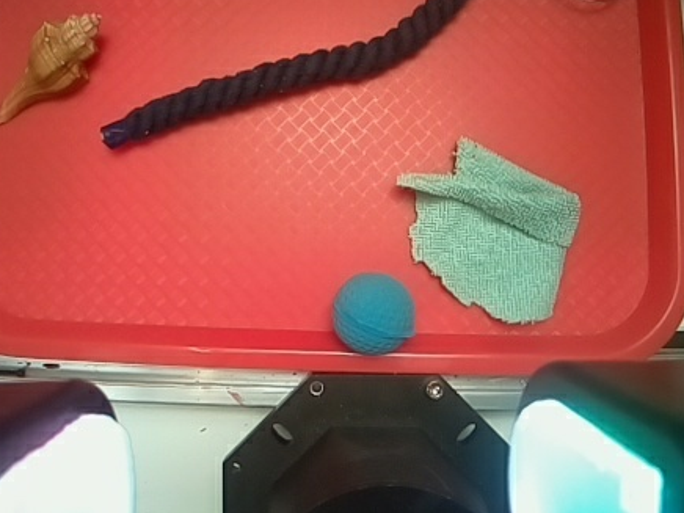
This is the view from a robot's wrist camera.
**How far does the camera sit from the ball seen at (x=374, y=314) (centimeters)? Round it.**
25 centimeters

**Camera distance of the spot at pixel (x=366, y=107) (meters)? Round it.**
0.29 meters

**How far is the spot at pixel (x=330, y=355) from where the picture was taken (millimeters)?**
271 millimeters

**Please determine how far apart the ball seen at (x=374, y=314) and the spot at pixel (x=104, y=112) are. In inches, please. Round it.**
7 inches

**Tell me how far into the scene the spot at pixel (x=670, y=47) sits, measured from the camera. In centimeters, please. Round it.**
28 centimeters

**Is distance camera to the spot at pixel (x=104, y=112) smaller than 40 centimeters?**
yep

